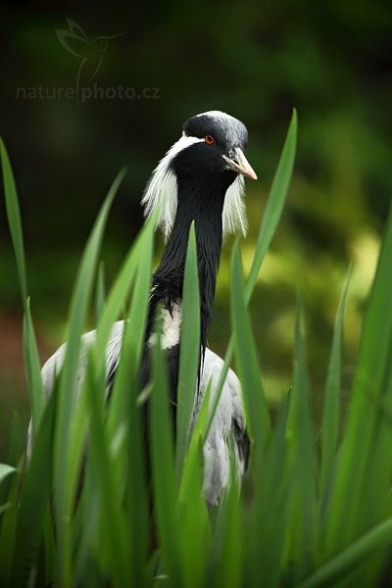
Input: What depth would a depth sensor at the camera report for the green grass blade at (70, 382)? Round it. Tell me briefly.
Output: The green grass blade at (70, 382) has a depth from the camera of 124 centimetres.
